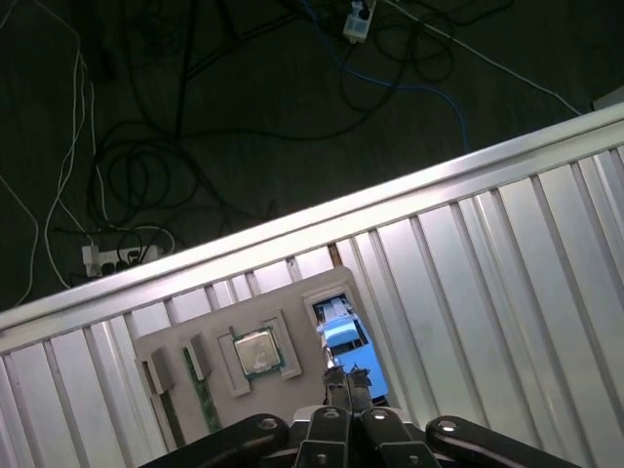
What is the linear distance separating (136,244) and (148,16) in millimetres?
703

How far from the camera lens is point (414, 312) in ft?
1.140

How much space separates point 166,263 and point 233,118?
91.1cm

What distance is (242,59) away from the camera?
3.840 feet

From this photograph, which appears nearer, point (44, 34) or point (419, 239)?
point (419, 239)

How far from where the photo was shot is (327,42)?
3.856 ft

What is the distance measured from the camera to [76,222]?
1.175 meters

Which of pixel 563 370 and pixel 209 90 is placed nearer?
pixel 563 370

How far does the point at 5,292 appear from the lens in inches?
46.33

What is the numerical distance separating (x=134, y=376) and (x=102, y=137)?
3.454 feet

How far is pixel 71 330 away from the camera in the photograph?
34.9 cm

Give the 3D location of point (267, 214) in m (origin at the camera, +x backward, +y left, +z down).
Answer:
(-1.157, 0.133, -0.071)

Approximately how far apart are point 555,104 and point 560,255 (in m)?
1.068

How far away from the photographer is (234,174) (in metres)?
1.162

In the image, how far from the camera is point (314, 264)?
349 mm

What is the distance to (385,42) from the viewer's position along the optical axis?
1179mm

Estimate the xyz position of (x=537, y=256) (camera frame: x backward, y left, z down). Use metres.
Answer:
(-0.349, -0.206, 0.016)

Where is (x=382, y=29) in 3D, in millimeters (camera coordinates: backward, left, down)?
(-1179, -218, -644)

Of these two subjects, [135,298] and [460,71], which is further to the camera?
[460,71]

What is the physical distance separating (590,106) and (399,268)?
4.001ft

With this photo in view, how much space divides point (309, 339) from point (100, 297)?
0.639 ft
